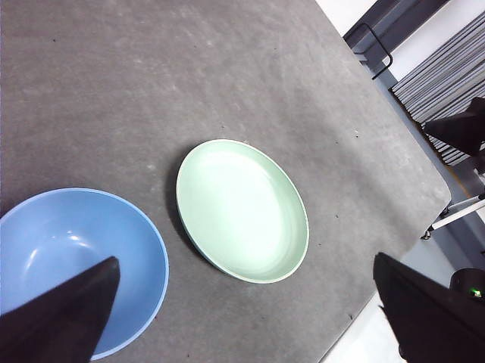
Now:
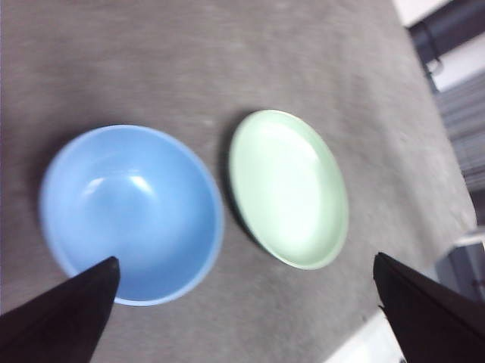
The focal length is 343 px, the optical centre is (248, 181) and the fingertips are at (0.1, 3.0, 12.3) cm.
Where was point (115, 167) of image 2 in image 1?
[53, 233]
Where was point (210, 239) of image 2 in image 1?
[161, 281]
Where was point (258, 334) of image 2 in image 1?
[238, 360]
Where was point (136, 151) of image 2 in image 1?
[72, 213]
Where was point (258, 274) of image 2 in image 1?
[228, 300]
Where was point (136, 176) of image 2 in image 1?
[75, 238]
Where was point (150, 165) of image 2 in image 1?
[88, 223]
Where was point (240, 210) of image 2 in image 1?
[195, 243]
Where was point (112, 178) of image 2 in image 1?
[51, 244]
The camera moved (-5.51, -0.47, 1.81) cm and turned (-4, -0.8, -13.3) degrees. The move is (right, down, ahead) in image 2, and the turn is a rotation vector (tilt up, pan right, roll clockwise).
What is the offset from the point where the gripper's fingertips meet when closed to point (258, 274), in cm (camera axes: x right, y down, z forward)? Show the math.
Match in image 1: (228, 300)
Lens distortion: small
Corrected for the turn = (228, 300) rotated by (4, 0.8, 13.3) degrees = (210, 267)
Shift in x = 210 - 258 = -48 px
Pixels from centre = 210 - 248 = -38 px
Depth = (focal length × move right - pixels from centre × move ahead) / shift = (343 × (-5.51) - (-38) × 1.81) / (-48) = (-1889.93 - (-68.78)) / (-48) = -1821.15 / (-48) = 37.9 cm
Right of the camera = (x - centre x) × depth / focal length = (258 - 248) × 37.9 / 343 = 1.1 cm
Down from the camera = (y - centre y) × depth / focal length = (274 - 181) × 37.9 / 343 = 10.3 cm
Offset = (right, down, depth) - fingertips = (1.1, 10.3, 37.9) - (0.1, 3.0, 12.3) = (1.0, 7.3, 25.6) cm
Between the fingers? no
